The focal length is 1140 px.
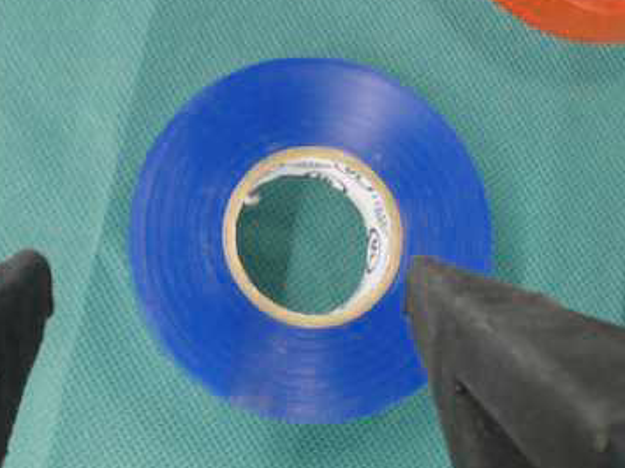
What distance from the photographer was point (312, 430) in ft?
0.798

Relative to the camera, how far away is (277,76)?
234 millimetres

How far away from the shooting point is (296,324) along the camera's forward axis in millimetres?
228

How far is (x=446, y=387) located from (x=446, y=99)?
0.128 m

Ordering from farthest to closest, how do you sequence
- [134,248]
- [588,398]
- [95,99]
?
[95,99] → [134,248] → [588,398]

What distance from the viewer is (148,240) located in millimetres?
225

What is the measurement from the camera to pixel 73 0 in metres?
0.247

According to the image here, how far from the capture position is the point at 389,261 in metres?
0.235

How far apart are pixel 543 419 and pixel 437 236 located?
0.421ft

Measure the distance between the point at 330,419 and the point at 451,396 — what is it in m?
0.090

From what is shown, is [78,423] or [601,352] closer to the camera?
[601,352]

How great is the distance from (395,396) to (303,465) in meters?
0.027

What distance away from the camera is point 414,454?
0.247 m

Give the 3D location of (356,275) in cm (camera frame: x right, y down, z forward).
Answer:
(1.0, 0.9, 25.0)

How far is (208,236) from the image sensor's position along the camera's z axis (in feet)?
0.745

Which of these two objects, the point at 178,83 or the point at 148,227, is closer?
the point at 148,227

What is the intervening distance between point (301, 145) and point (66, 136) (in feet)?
0.169

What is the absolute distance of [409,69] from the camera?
259mm

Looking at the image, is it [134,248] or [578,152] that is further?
[578,152]

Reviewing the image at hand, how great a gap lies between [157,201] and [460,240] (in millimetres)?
63

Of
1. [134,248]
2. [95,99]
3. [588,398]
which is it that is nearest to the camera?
[588,398]

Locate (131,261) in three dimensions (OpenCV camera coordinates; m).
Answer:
(-0.036, 0.005, 0.224)

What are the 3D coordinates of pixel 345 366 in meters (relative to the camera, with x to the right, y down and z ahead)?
(0.007, 0.027, 0.229)
